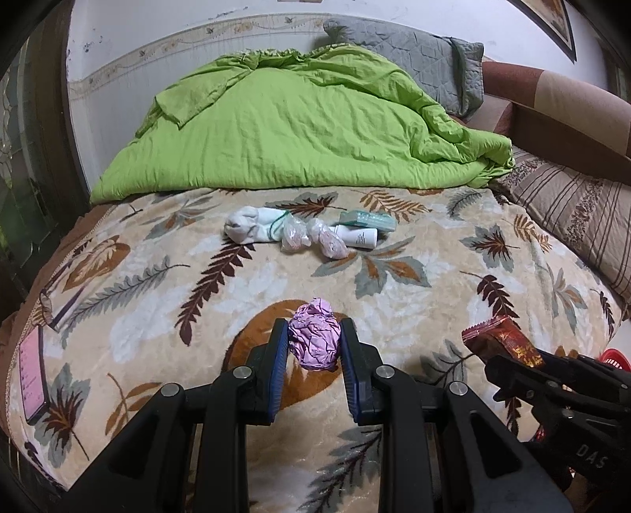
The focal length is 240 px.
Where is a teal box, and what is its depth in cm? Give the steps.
Pixel: (369, 221)
Edge pixels: (340, 214), (396, 225)
Size in pixels = √((396 − 340)² + (225 − 214)²) = 57 px
Real size ≈ 8.6 cm
Distance = focal length × real size / size in pixels = 240 × 8.6 / 57 = 36.2 cm
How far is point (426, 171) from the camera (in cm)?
54.2
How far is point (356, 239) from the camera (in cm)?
33.8
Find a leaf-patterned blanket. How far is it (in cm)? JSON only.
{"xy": [414, 308], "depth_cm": 25.8}
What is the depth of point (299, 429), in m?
0.16
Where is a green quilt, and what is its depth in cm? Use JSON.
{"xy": [300, 118], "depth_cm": 54.4}
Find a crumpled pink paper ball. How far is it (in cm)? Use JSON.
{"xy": [314, 338], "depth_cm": 10.3}
